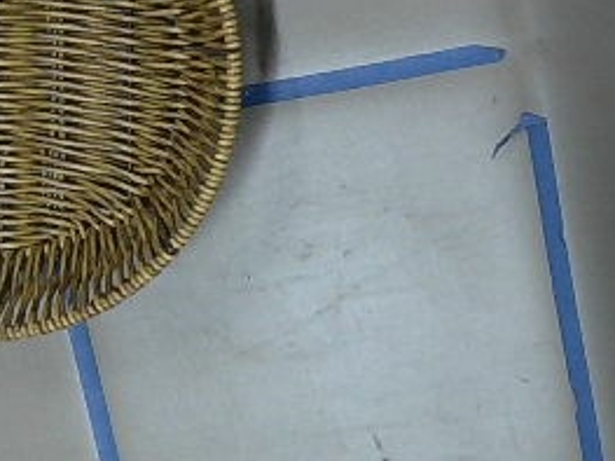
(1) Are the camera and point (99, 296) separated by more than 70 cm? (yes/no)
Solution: no
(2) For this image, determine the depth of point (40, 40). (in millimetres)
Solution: around 527 mm
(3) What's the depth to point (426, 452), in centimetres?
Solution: around 54.3 cm
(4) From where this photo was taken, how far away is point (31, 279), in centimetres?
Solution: around 54.3 cm
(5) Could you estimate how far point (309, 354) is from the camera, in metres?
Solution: around 0.543 m
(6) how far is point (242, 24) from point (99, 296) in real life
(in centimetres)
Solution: around 14.1 cm
